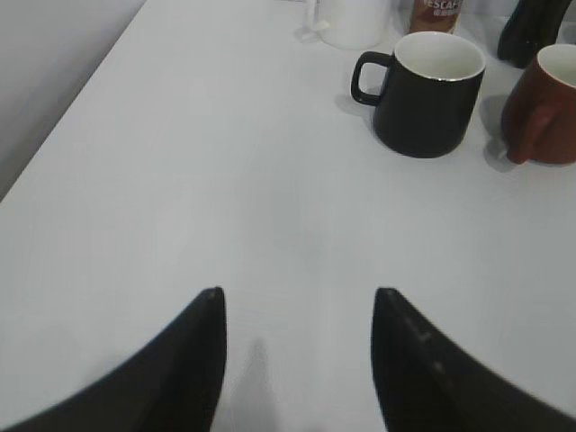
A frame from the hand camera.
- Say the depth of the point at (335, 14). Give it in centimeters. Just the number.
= 53.4
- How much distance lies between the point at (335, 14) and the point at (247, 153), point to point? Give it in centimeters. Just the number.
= 23.0
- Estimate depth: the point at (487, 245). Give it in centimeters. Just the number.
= 35.8
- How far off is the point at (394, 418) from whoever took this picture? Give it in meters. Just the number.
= 0.098
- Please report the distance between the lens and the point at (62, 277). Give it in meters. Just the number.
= 0.328
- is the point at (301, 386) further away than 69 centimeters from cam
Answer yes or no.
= no
